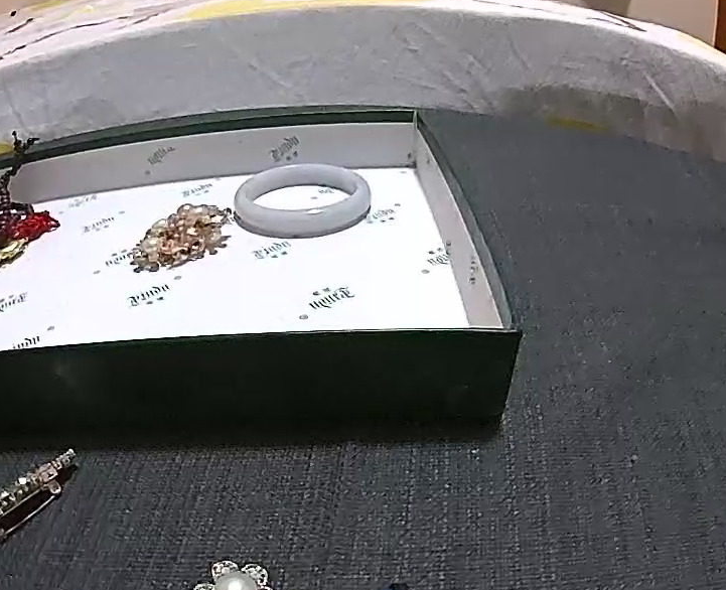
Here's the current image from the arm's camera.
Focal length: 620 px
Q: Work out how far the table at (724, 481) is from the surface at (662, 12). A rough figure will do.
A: 210cm.
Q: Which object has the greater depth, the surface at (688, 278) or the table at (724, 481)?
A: The surface at (688, 278).
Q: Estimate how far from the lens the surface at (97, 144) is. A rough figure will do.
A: 34cm.
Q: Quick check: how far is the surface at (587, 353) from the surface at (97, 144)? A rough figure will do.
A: 29cm.
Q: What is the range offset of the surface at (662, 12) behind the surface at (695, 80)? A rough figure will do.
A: 124cm.
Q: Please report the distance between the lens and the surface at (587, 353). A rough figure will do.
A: 22cm.
